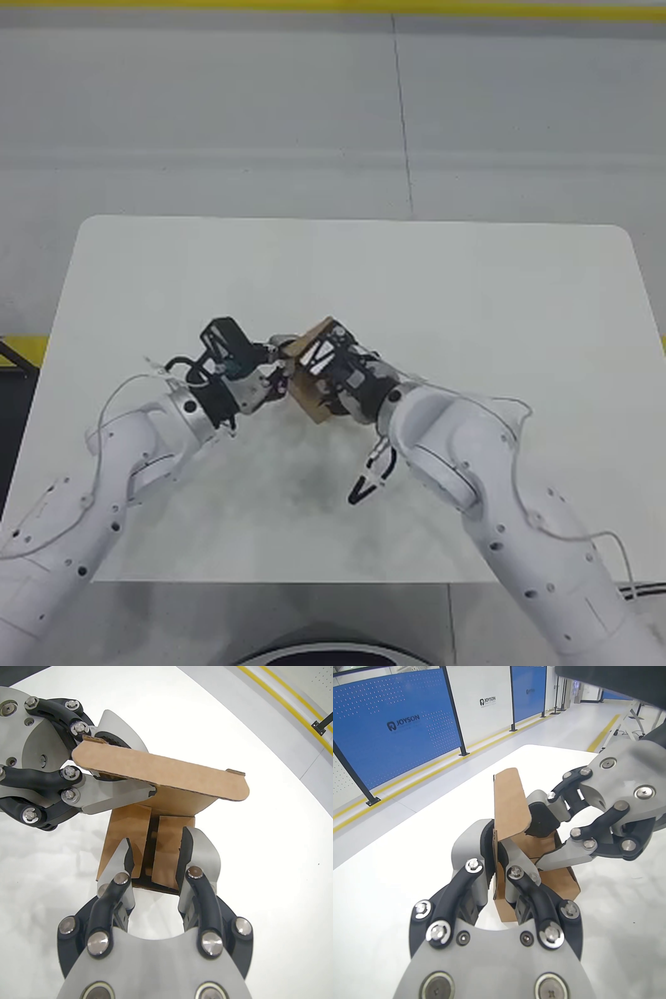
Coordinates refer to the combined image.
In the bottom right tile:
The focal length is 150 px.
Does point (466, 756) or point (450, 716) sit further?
point (466, 756)

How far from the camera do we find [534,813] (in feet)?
0.503

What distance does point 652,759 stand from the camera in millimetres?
96

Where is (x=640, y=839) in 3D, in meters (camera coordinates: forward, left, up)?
(0.097, -0.094, -0.005)

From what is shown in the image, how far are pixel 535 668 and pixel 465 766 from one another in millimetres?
2652

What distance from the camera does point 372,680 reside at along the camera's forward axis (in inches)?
47.29

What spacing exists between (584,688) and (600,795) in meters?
6.497

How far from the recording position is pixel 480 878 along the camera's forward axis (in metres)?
0.086

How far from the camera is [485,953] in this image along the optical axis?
5.3 centimetres

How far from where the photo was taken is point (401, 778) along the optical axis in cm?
183.4

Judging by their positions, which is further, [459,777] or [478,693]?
[478,693]

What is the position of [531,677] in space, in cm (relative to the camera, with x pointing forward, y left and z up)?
(273.7, -61.1, 299.7)

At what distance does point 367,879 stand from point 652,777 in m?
0.391

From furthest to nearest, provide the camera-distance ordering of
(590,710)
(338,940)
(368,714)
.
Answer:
(590,710) → (368,714) → (338,940)

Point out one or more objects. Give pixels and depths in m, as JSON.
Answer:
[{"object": "carton", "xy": [510, 804], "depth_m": 0.108}]

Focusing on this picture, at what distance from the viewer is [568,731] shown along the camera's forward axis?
2599mm

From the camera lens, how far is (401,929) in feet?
0.631

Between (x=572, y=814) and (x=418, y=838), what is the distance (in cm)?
29.4
